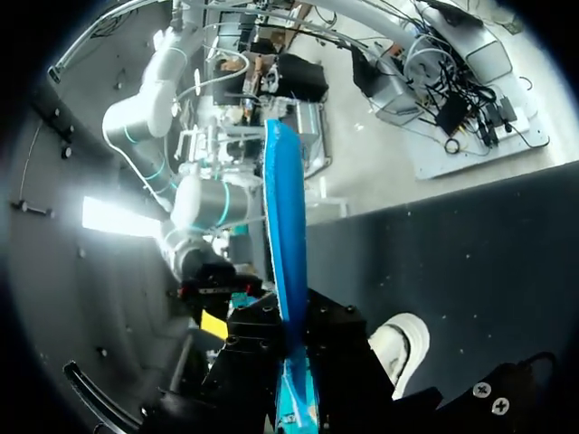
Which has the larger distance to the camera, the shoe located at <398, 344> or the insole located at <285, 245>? the shoe
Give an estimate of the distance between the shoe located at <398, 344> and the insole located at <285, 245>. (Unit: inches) 8.3 inches
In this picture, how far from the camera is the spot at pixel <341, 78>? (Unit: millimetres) 1424 millimetres
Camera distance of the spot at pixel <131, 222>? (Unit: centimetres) 219.4 centimetres
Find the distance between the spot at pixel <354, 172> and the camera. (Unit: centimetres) 144.1 centimetres
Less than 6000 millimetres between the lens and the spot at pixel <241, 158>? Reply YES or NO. YES
